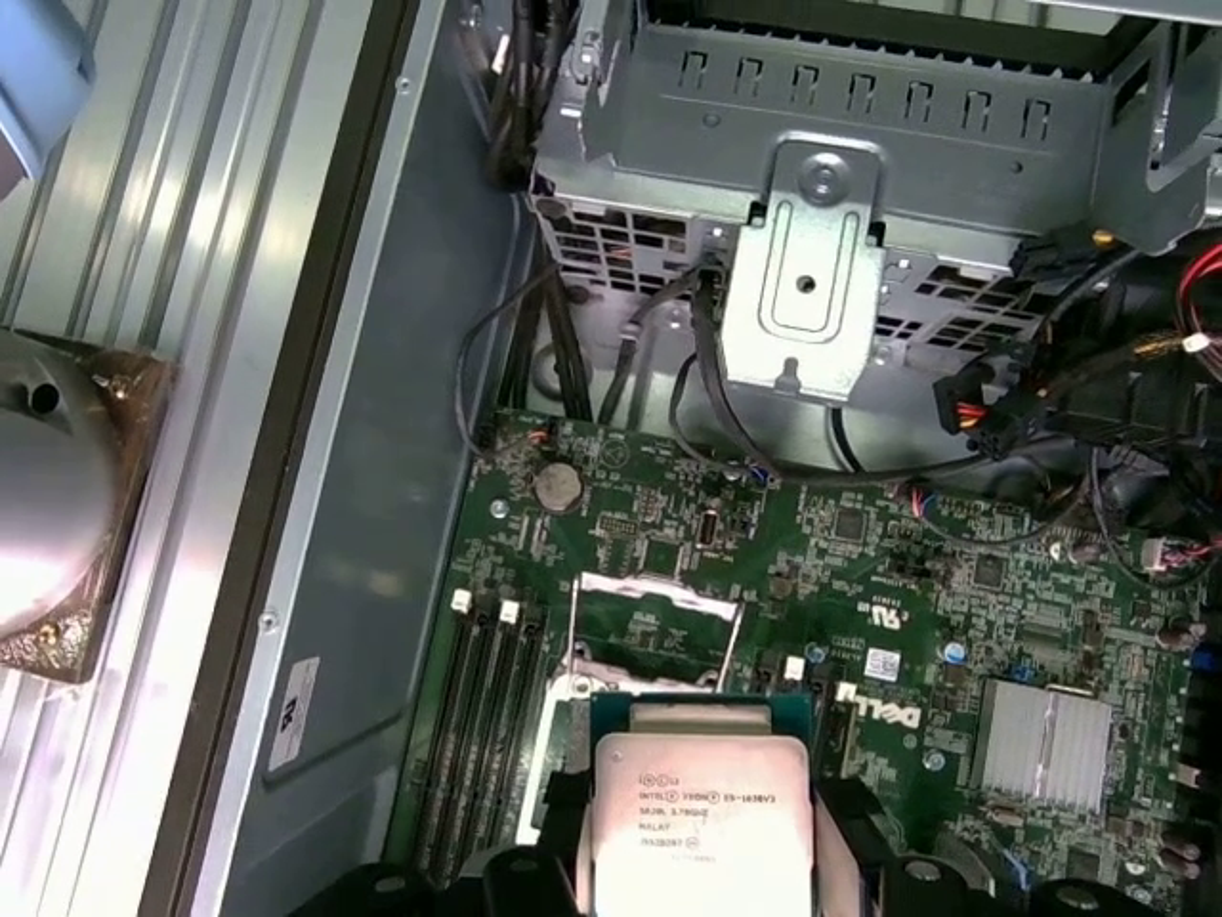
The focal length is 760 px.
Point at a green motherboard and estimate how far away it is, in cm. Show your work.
Pixel: (909, 631)
Edges: (433, 643), (1183, 696)
Span in the image = √((1183 - 433)² + (696 - 643)²) = 752 px
True span ≈ 30.4 cm
Depth = focal length × true span / span in the image = 760 × 30.4 / 752 = 30.7 cm
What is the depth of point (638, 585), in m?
0.318
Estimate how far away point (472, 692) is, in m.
0.315
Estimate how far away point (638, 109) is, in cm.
25.4
